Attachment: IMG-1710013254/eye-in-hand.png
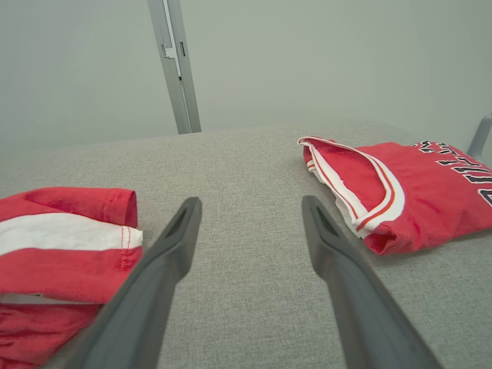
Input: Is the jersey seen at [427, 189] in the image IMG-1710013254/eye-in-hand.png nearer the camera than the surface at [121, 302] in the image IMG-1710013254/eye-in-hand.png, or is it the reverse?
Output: the surface at [121, 302] in the image IMG-1710013254/eye-in-hand.png
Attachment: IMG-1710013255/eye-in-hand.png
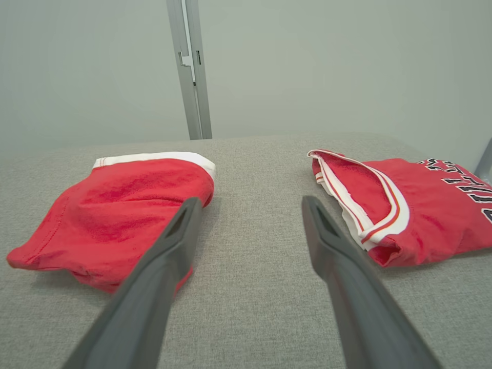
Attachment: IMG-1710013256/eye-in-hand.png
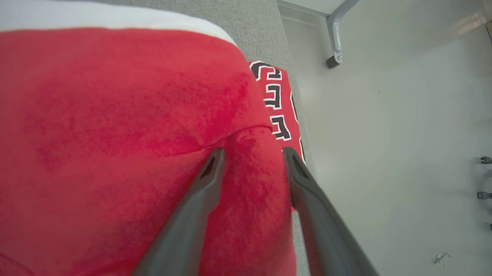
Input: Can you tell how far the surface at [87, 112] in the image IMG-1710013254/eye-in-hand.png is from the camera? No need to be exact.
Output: 695 millimeters
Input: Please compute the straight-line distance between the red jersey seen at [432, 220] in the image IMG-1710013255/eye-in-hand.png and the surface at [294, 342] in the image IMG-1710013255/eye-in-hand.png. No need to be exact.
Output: 175 millimeters
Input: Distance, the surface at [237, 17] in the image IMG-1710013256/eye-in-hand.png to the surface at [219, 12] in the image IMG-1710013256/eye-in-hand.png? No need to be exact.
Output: 22 millimeters
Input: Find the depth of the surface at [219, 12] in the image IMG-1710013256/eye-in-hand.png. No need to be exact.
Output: 215 millimeters
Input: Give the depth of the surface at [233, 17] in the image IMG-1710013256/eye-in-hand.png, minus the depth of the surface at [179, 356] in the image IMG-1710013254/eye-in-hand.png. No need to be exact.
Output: 51 millimeters
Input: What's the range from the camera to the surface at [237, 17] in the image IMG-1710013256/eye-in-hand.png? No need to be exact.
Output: 222 millimeters
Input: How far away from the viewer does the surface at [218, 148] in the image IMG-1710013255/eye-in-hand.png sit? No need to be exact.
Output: 438 millimeters
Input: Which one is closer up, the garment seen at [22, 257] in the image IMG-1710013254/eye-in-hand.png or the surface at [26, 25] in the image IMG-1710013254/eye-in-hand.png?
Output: the garment seen at [22, 257] in the image IMG-1710013254/eye-in-hand.png
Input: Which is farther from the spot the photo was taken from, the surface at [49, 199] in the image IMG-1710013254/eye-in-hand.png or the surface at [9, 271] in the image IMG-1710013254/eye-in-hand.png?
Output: the surface at [49, 199] in the image IMG-1710013254/eye-in-hand.png
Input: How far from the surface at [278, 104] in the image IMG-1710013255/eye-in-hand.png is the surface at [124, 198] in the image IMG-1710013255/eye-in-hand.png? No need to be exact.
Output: 571 millimeters
